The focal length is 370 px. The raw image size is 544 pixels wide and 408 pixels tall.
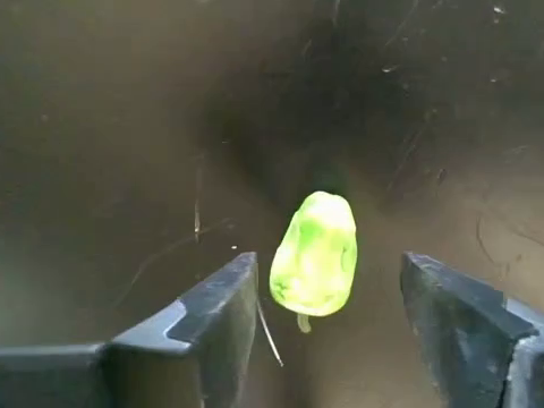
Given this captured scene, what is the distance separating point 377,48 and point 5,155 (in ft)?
0.44

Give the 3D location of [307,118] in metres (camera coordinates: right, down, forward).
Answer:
(0.012, -0.028, 0.119)

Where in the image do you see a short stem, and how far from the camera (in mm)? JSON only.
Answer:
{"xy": [304, 323], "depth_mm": 157}

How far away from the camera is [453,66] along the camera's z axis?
0.11 m

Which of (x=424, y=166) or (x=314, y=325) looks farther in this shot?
(x=314, y=325)

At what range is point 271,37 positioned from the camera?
0.11m

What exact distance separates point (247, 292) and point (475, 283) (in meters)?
0.05

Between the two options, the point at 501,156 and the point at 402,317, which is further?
the point at 402,317

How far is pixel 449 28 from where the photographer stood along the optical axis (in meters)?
0.10

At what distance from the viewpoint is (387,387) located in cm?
16.9

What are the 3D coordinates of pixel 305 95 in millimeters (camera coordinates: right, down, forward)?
(11, -34, 115)

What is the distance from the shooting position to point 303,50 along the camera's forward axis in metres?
0.11

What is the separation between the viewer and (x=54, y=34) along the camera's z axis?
118 mm

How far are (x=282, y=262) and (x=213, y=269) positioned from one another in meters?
0.04

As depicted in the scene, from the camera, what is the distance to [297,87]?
0.12 m

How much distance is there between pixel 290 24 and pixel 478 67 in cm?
5.7

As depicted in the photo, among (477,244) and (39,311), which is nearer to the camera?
(477,244)

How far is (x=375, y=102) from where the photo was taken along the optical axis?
0.11 meters
